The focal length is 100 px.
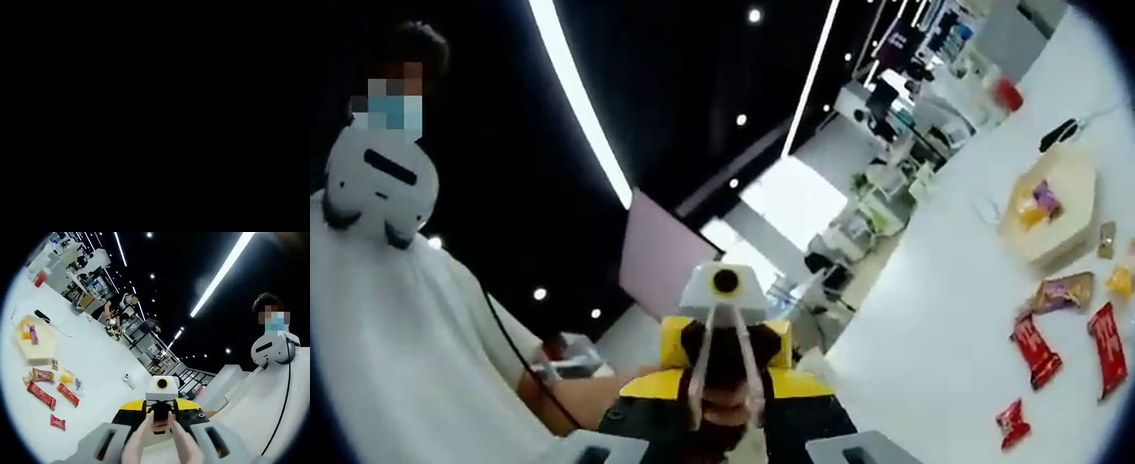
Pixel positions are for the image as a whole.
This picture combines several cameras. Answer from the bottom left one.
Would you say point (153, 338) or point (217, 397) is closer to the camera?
point (217, 397)

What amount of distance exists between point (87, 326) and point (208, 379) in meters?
5.030

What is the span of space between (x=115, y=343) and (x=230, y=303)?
2.417 metres

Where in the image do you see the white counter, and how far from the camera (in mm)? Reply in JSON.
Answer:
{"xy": [97, 362], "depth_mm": 532}

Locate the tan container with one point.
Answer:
[31,340]

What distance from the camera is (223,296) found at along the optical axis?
1707 millimetres

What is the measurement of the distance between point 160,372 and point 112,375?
5.090 m

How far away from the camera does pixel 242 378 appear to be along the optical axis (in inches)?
74.11

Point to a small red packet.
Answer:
[57, 422]

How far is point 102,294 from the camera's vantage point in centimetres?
441.1

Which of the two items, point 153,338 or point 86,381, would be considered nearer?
point 86,381

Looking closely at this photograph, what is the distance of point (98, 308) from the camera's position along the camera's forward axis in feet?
4.284

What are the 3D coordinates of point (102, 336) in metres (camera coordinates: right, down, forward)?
(-0.614, -0.171, 0.995)

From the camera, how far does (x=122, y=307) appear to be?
1.474 m

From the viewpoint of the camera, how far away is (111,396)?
0.420 m

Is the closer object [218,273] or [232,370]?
[218,273]

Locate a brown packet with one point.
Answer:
(43, 375)

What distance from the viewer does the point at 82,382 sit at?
310 millimetres

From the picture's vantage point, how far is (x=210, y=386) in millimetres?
2611

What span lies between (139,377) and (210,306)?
2.502 metres

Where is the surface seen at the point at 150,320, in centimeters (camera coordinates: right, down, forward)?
(-16.5, -69.5, 217.8)
